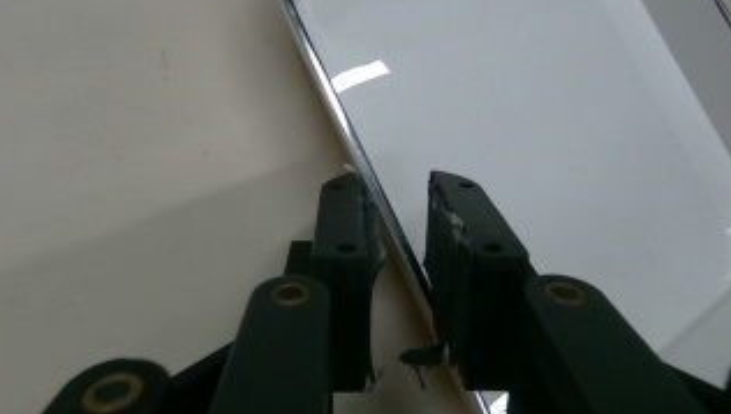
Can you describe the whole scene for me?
A dark two-jawed gripper reaches in from the bottom of the view, with its jaws on either side of a shiny, silvery edge. The edge belongs to a smooth, pale, glossy object that fills much of the right side and shows a bright reflection. A plain, pale surface takes up the left side.
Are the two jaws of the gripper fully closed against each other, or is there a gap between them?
There is a gap between the two jaws, so they are not fully closed.
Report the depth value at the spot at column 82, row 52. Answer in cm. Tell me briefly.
That's 10.7 centimeters.
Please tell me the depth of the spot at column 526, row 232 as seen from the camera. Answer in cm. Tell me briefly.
Close to 13.1 centimeters.
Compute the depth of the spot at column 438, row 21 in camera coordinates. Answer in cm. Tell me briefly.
Around 15.0 centimeters.
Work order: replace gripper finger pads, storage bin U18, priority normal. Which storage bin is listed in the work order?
Bin U18
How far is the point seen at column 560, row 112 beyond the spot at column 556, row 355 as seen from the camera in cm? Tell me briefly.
Approximately 10.0 centimeters.
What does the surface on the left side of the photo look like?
It is a plain, pale beige or off-white surface with a soft shadow across part of it.
